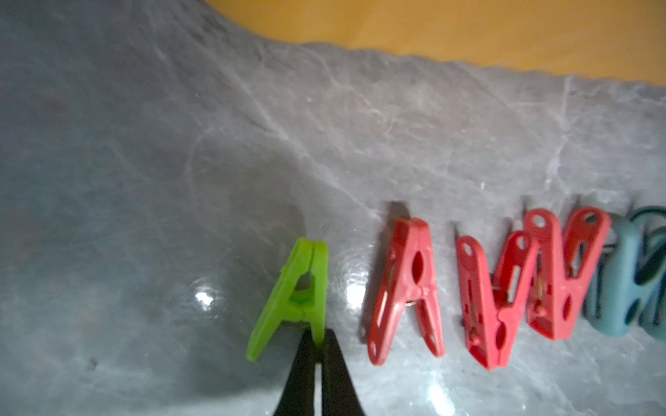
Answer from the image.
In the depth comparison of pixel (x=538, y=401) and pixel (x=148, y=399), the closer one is pixel (x=148, y=399).
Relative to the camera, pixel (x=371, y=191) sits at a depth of 0.092 m.
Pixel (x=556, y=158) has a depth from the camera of 0.103 m.
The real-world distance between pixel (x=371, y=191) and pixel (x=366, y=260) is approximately 0.026 m.
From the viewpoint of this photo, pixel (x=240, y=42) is 0.077 m away.
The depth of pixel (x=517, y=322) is 0.097 m.
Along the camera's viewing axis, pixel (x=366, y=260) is 0.096 m out.
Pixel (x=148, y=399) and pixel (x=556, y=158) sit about 0.194 m from each other.
